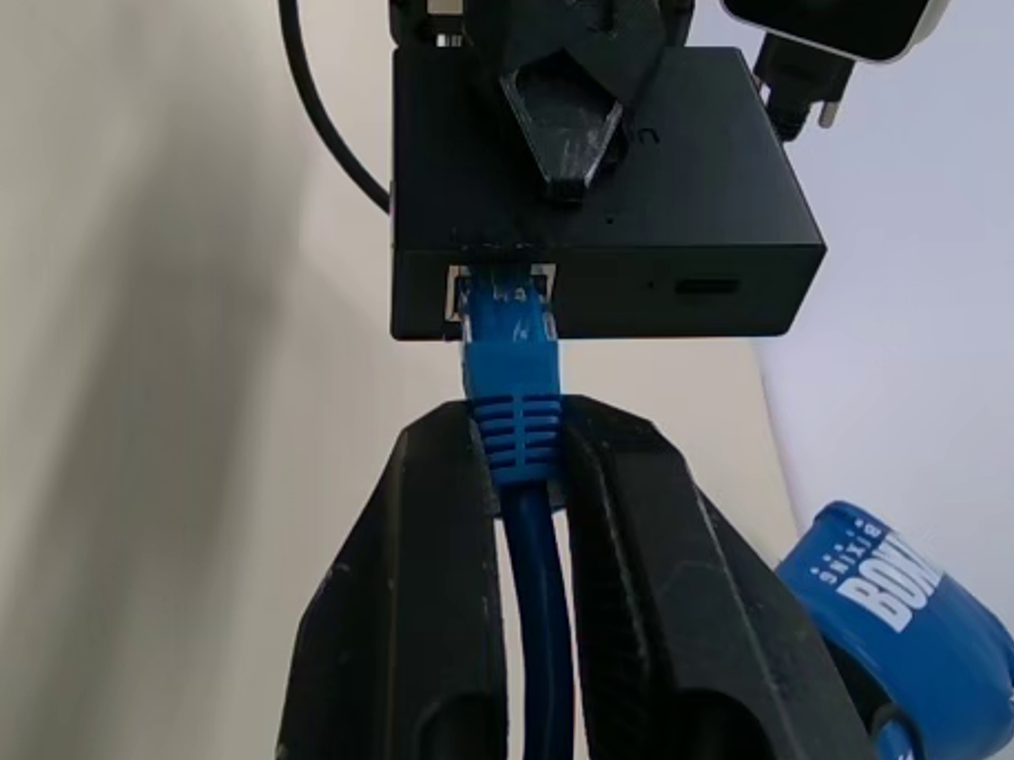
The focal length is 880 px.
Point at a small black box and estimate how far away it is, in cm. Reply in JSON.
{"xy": [689, 242], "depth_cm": 10.6}
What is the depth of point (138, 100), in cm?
26.1
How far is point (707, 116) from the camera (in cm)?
12.1
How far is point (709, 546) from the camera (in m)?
0.07
